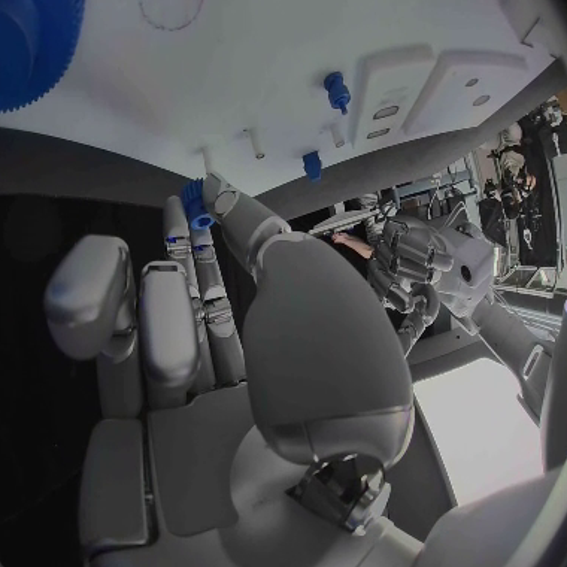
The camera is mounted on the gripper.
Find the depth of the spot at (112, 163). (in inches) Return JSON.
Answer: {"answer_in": 4.2}
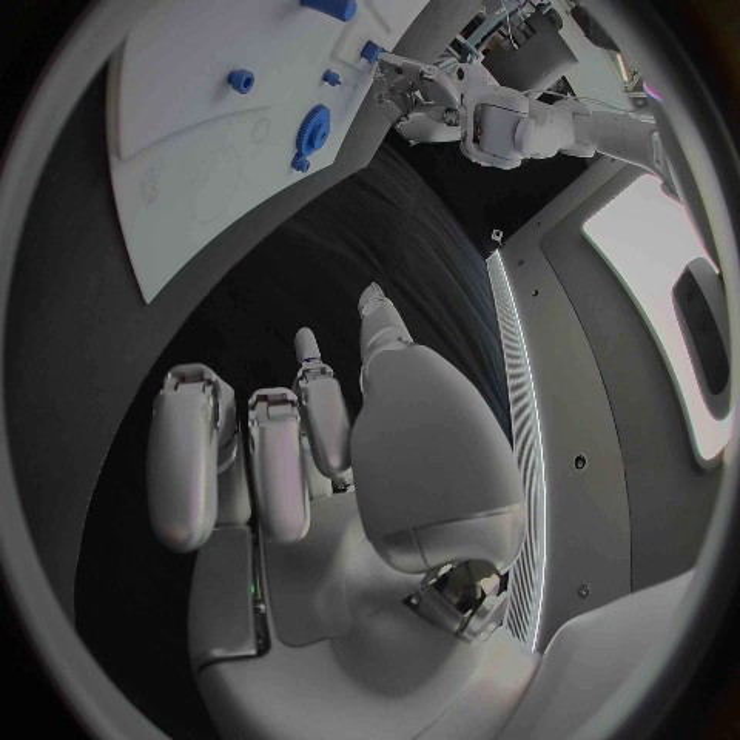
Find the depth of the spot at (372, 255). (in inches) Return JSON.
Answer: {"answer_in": 36.1}
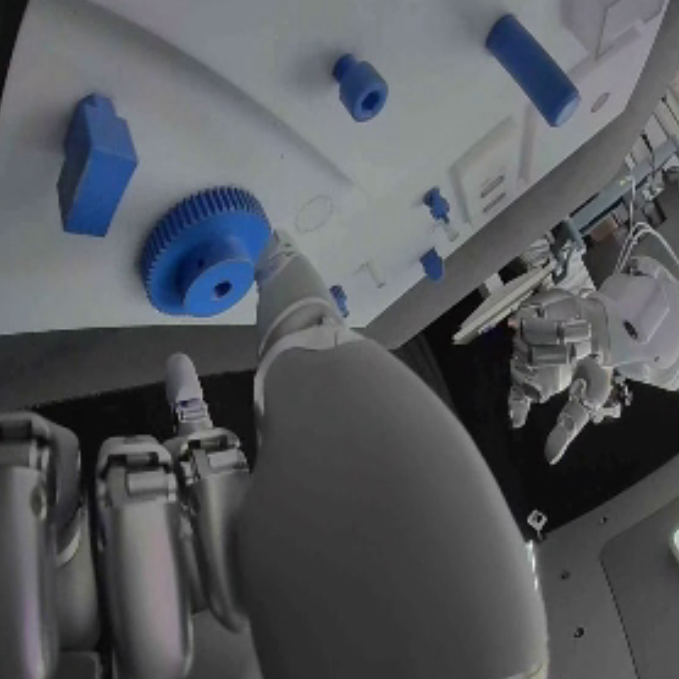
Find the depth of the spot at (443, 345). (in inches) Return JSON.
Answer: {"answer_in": 121.0}
